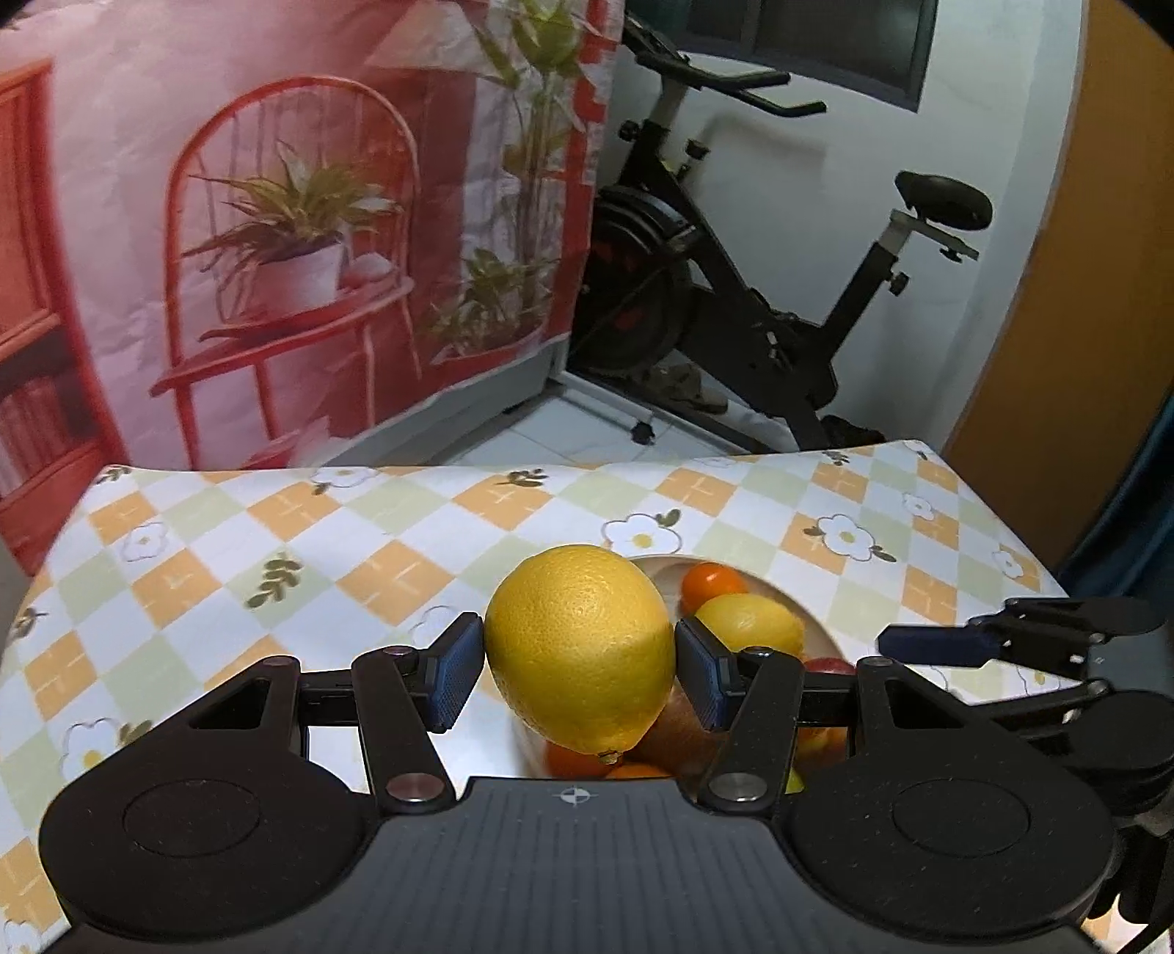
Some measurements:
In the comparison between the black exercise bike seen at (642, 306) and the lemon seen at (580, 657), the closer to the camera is the lemon.
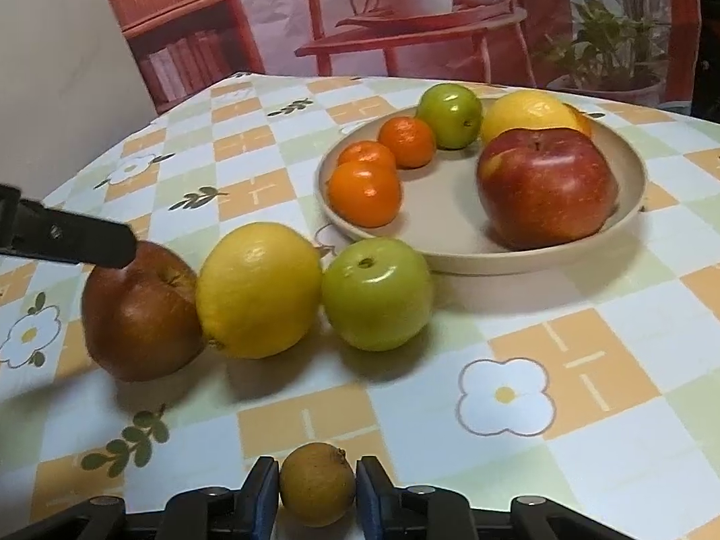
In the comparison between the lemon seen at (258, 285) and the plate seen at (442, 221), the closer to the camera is the lemon.
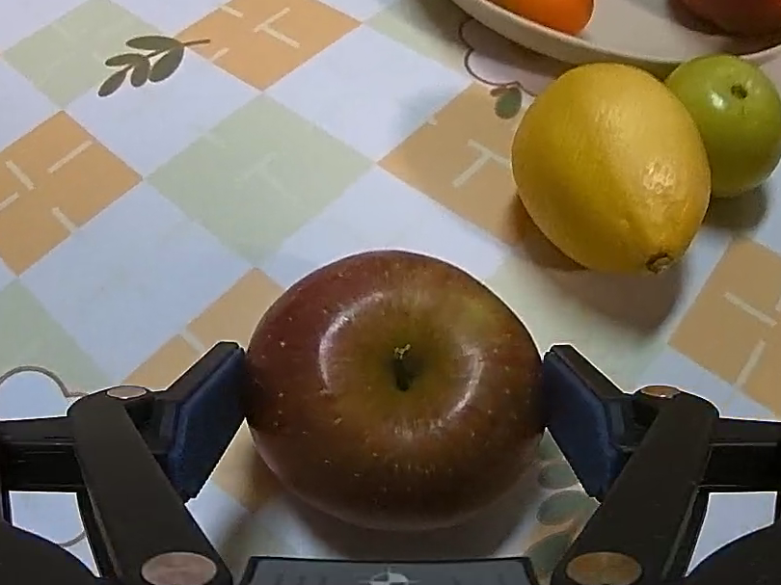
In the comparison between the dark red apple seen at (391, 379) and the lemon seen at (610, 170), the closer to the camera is the dark red apple.
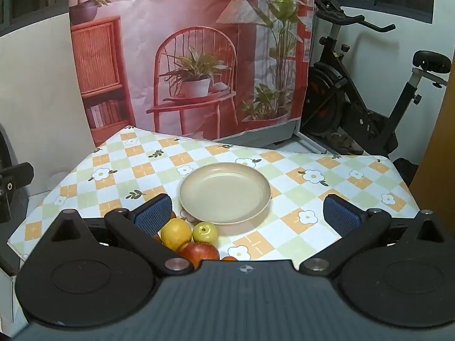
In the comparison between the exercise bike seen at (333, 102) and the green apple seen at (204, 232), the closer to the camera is the green apple.
